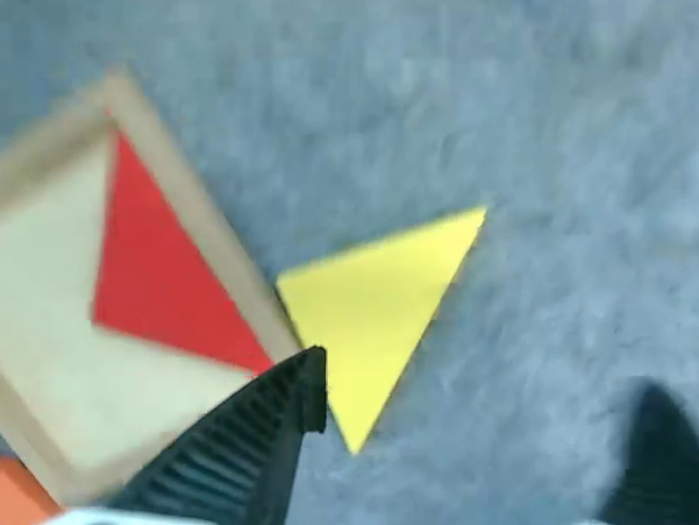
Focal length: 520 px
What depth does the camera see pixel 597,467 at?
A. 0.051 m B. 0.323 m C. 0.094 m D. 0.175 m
D
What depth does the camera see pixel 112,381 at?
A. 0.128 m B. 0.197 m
B
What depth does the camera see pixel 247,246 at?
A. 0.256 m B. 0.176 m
B
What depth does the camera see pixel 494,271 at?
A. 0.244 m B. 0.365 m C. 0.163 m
C
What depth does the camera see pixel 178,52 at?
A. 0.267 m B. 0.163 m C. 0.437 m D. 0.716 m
B
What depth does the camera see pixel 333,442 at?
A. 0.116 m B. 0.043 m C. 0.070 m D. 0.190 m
D
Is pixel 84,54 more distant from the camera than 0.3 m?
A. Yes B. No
B
